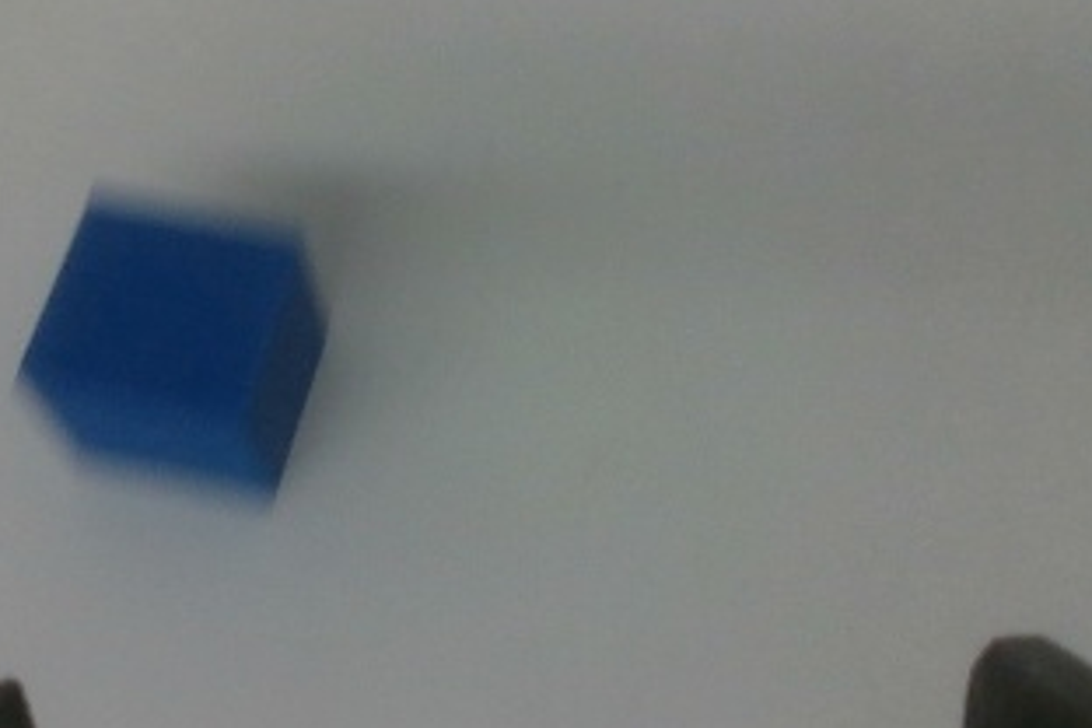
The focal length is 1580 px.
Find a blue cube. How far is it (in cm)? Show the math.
Pixel: (176, 334)
Edges: (148, 467), (203, 217)
Size in the image = √((203 − 148)² + (467 − 217)²) = 256 px
Physical size ≈ 6.0 cm
Distance from the camera = focal length × physical size ÷ size in the image = 1580 × 6.0 ÷ 256 = 37.0 cm
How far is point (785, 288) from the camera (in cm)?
39.3
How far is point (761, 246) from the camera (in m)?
0.398
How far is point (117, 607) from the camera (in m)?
0.368
